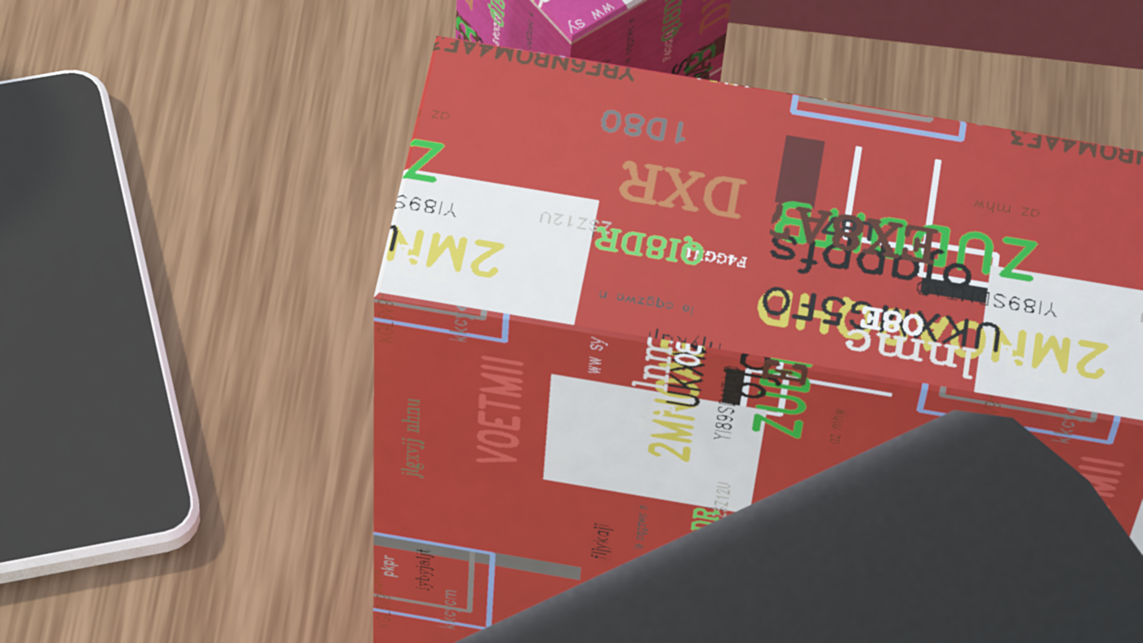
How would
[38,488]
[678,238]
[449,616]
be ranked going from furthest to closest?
[38,488] → [449,616] → [678,238]

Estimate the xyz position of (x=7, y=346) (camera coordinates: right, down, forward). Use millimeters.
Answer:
(-141, 6, 946)

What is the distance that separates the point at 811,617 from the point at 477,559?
298 millimetres

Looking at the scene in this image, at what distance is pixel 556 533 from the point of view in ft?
2.551

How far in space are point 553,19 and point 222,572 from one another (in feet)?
0.652

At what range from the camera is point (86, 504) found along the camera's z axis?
0.922 m

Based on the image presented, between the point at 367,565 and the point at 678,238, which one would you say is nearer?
the point at 678,238

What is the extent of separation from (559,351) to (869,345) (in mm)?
59

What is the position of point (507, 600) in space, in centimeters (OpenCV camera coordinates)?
(-1.4, 6.0, 80.5)

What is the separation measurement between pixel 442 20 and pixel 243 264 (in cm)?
9.5

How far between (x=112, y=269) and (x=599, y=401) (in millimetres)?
260

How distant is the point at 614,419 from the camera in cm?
73.7

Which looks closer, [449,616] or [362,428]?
[449,616]

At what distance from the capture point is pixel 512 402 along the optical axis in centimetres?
73.8

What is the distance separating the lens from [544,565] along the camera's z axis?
790 mm

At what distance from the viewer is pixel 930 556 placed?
0.504 metres

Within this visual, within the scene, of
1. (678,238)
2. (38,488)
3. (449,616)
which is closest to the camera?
(678,238)

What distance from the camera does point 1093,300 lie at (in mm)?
721

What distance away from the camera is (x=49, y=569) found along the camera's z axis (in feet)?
3.009

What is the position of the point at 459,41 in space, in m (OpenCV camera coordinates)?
(-0.022, -0.055, 0.747)

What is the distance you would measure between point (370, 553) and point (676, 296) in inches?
9.08

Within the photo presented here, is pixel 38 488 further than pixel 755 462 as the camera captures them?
Yes

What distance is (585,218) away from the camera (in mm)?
726
